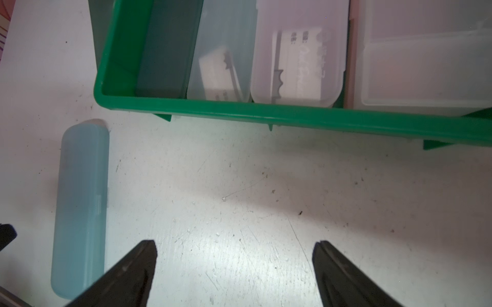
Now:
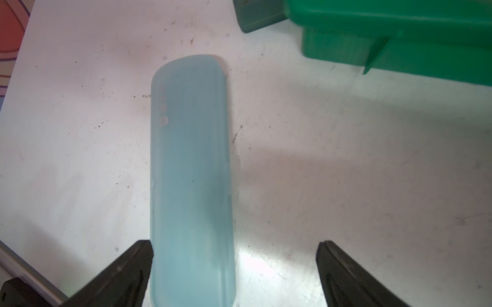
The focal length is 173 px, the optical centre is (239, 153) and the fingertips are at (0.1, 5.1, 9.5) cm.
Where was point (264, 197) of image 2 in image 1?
[133, 203]
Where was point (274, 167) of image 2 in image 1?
[138, 183]
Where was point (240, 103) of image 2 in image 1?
[118, 145]
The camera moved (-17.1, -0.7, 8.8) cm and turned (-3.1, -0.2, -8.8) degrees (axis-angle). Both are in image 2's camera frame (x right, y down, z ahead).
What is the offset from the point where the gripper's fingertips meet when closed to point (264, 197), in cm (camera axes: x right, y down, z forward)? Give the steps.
In image 1: (133, 203)
Lens distortion: small
Without the rotation = (133, 203) rotated by (3.1, 0.2, 8.8) degrees = (129, 177)
Shift in x = 129 - 264 = -135 px
Pixels from centre = 129 - 239 = -110 px
Depth = (focal length * move right - pixels from centre * move ahead) / shift = (173 * (-17.1) - (-110) * 8.8) / (-135) = (-2958.3 - (-968)) / (-135) = -1990.3 / (-135) = 14.7 cm
Right of the camera ≈ 2.2 cm
Down from the camera ≈ 3.5 cm
From the fingertips = (right, down, depth) - fingertips = (2.2, 3.5, 14.7) - (0.1, 5.1, 9.5) = (2.1, -1.6, 5.2) cm
Between the fingers? no
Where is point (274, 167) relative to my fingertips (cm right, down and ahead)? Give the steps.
In image 1: (138, 183)
Lens distortion: small
Without the rotation = (138, 183) rotated by (3.1, 0.2, 8.8) degrees = (137, 158)
Shift in x = 137 - 274 = -137 px
Pixels from centre = 137 - 239 = -102 px
Depth = (focal length * move right - pixels from centre * move ahead) / shift = (173 * (-17.1) - (-102) * 8.8) / (-137) = (-2958.3 - (-897.6)) / (-137) = -2060.7 / (-137) = 15.0 cm
Right of the camera = (x - centre x) * depth / focal length = (274 - 239) * 15.0 / 173 = 3.0 cm
Down from the camera = (y - centre y) * depth / focal length = (167 - 153) * 15.0 / 173 = 1.2 cm
From the fingertips = (right, down, depth) - fingertips = (3.0, 1.2, 15.0) - (0.1, 5.1, 9.5) = (2.9, -3.9, 5.5) cm
Between the fingers? no
